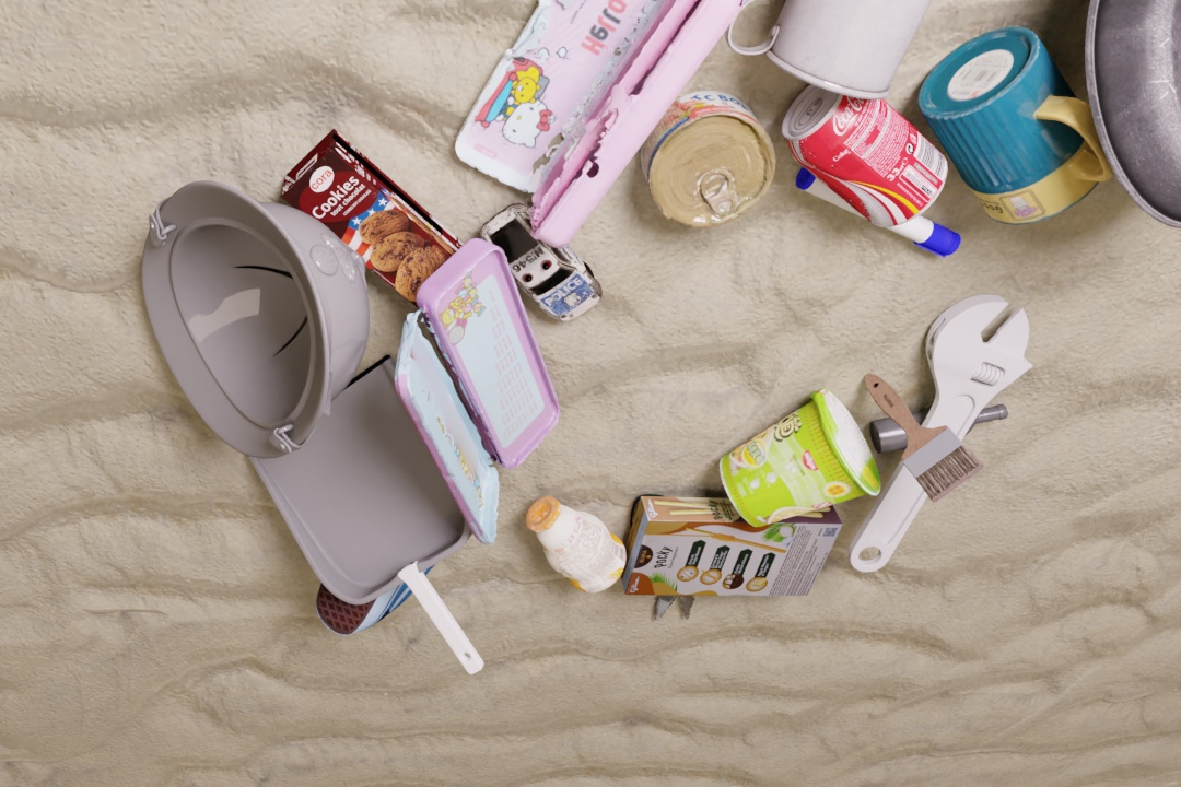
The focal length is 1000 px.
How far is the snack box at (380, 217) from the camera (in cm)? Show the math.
Edge pixels: (302, 159), (437, 270)
Real size ~ 12.5 cm
Size in the image = sqrt((437 - 302)**2 + (270 - 159)**2) = 175 px
Distance = focal length * real size / size in the image = 1000 * 12.5 / 175 = 71.4 cm
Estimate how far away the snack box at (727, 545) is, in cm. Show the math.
Edge pixels: (625, 545), (830, 550)
Real size ~ 19.5 cm
Size in the image = sqrt((830 - 625)**2 + (550 - 545)**2) = 205 px
Distance = focal length * real size / size in the image = 1000 * 19.5 / 205 = 95.1 cm
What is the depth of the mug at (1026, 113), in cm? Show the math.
Edge pixels: (958, 47), (1071, 206)
Real size ~ 12.8 cm
Size in the image = sqrt((1071 - 958)**2 + (206 - 47)**2) = 195 px
Distance = focal length * real size / size in the image = 1000 * 12.8 / 195 = 65.6 cm
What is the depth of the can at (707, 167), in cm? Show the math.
Edge pixels: (707, 91), (707, 227)
Real size ~ 9.4 cm
Size in the image = 227 - 91 = 136 px
Distance = focal length * real size / size in the image = 1000 * 9.4 / 136 = 69.1 cm
